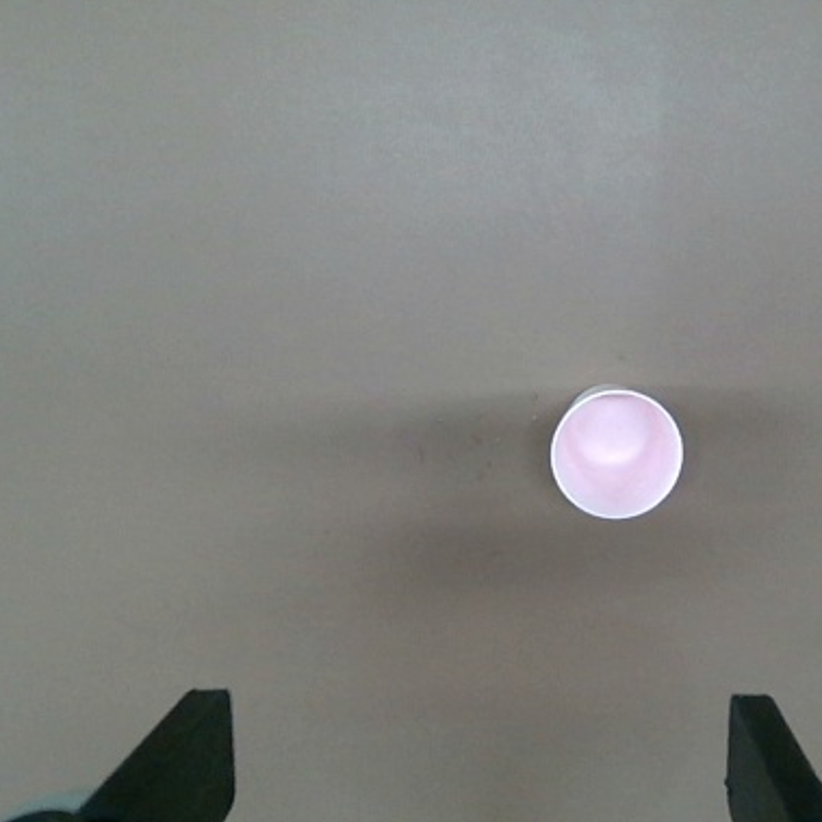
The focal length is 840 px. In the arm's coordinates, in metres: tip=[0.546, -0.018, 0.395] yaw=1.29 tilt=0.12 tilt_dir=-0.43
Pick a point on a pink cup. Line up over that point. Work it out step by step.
Pink cup: at (614, 445)
Spot straight below the gripper: (533, 363)
Offset right in the image ~ 0.053 m
Offset up in the image ~ -0.054 m
Image right, in the arm's axes = (cos(yaw), sin(yaw)) = (cos(1.29), sin(1.29)) = (0.277, 0.961)
Image up, in the arm's axes = (-sin(yaw), cos(yaw)) = (-0.961, 0.277)
Move = offset right * image right + offset up * image up = 0.053 * (0.277, 0.961) + (-0.054) * (-0.961, 0.277) = (0.067, 0.036) m
Target = tip + move = (0.546, -0.018) + (0.067, 0.036) = (0.613, 0.018) m
Distance to move = sqrt(0.067**2 + 0.036**2) = 0.076 m
Lined up already (within 0.02 m)? 0.076 >= 0.02, so no
